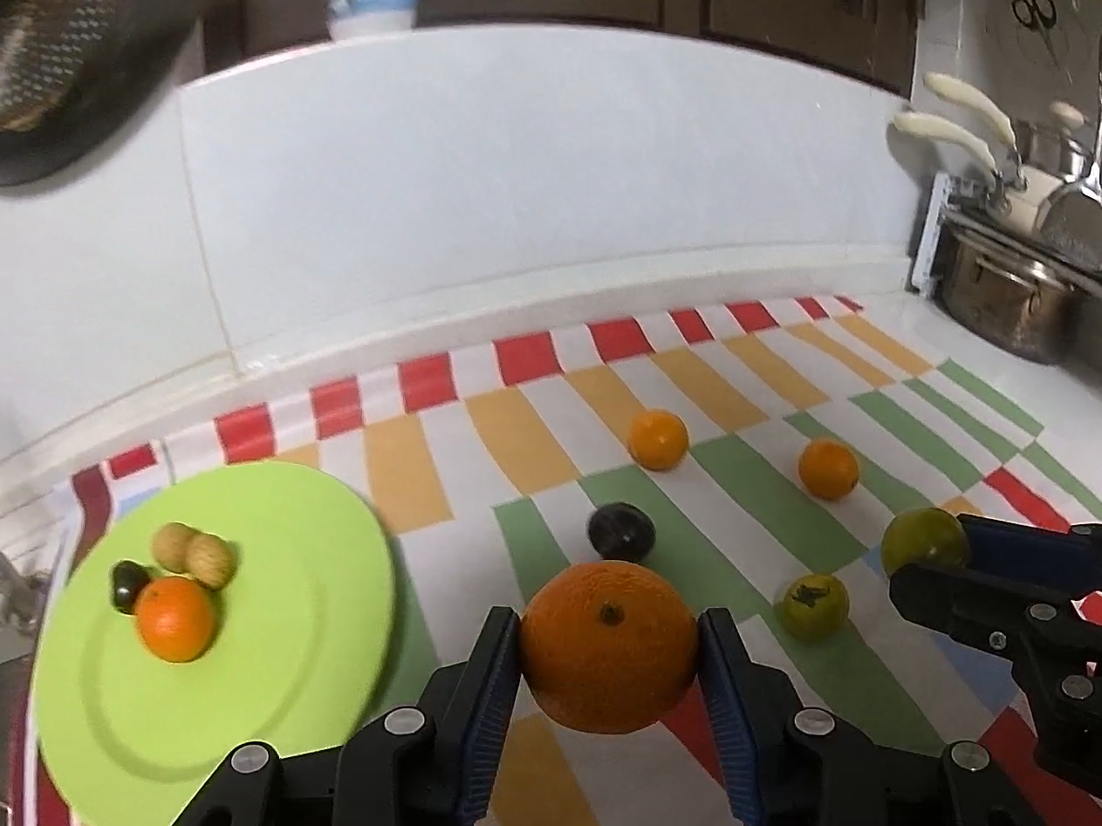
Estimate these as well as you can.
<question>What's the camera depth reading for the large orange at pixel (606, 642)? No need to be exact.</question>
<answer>About 10 centimetres.</answer>
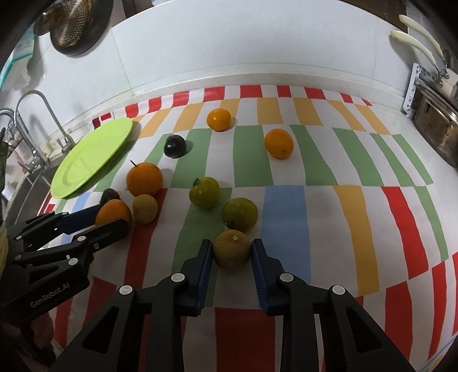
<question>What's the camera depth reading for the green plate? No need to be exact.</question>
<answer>About 27 centimetres.</answer>
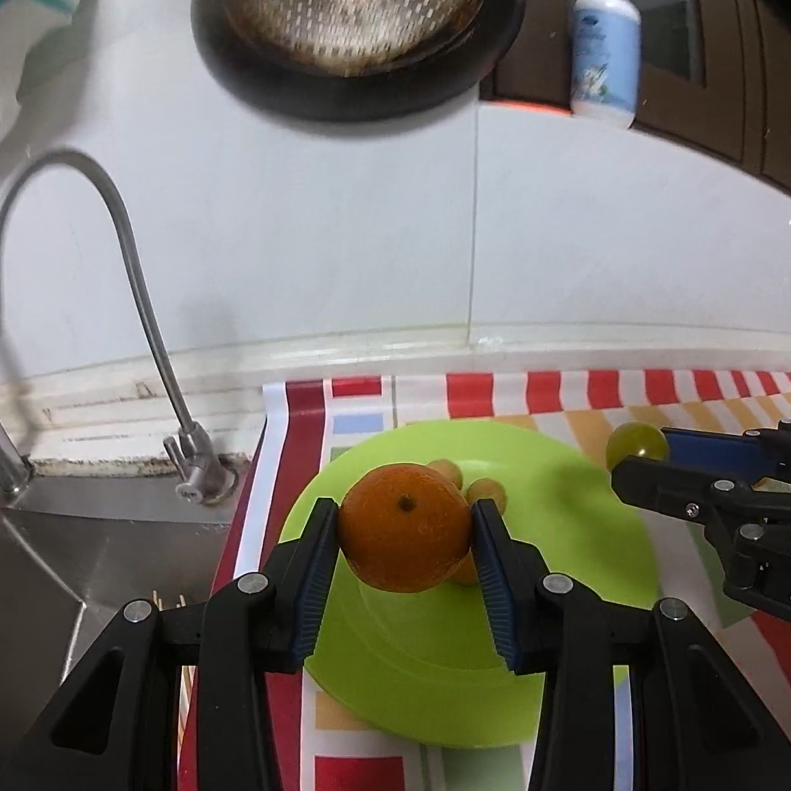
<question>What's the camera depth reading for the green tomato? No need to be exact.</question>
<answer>About 14 centimetres.</answer>
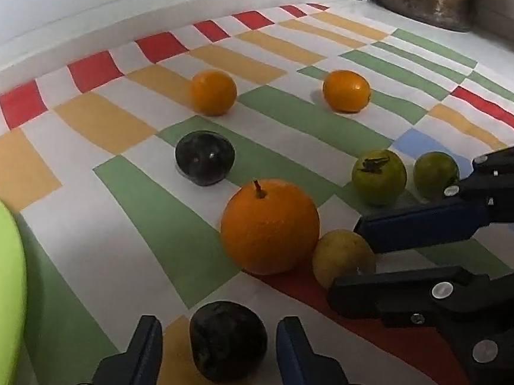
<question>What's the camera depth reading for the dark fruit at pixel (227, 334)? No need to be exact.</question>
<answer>About 11 centimetres.</answer>
